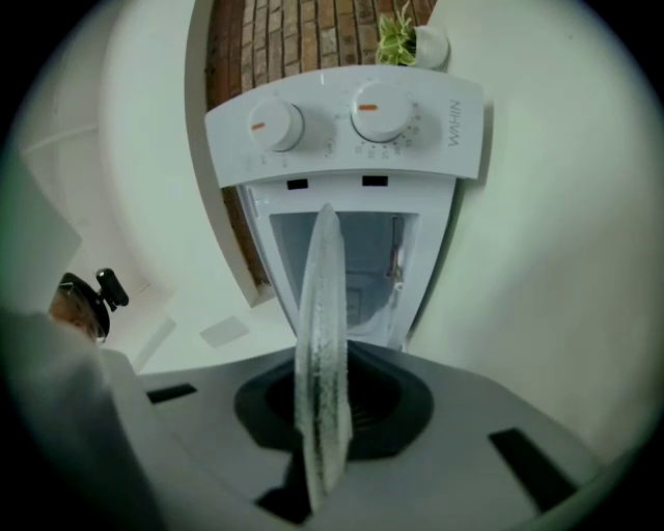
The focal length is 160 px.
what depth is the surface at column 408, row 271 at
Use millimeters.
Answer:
195 millimeters
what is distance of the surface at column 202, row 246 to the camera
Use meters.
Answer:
0.544 meters
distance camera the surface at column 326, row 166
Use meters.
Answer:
0.108 meters
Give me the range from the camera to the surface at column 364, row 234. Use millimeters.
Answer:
449 millimeters
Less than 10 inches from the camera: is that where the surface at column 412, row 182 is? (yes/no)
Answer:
yes
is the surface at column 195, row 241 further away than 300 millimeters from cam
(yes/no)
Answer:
yes
